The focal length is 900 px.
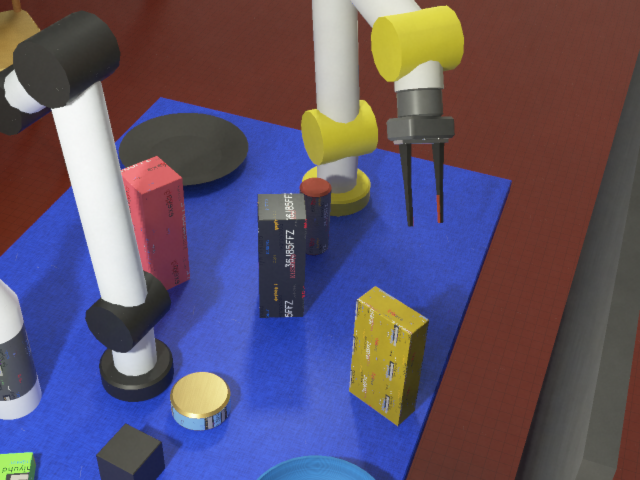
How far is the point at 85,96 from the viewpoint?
3.357 feet

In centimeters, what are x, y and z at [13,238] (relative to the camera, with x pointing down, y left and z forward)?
(-0.5, 102.6, 302.0)

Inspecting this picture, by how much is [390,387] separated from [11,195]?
2.311 meters

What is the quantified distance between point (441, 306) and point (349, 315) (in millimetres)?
154

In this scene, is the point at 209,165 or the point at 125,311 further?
the point at 209,165

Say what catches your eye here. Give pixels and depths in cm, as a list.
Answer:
- box (281, 254): 135.8 cm
- cube (131, 456): 115.8 cm

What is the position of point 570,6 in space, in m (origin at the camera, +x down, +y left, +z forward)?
(-1.175, -1.260, 4.538)

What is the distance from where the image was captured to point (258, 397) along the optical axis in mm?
1316

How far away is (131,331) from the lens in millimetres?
1203

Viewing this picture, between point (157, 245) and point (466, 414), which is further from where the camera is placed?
point (466, 414)

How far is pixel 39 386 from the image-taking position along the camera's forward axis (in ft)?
4.246

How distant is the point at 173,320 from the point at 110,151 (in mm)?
420

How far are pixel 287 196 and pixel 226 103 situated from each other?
2.437 m

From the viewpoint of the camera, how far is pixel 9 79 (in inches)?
45.99

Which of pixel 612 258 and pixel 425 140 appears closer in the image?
pixel 612 258

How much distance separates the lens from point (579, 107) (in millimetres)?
3792

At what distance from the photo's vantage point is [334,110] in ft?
5.061

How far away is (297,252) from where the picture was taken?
4.453 feet
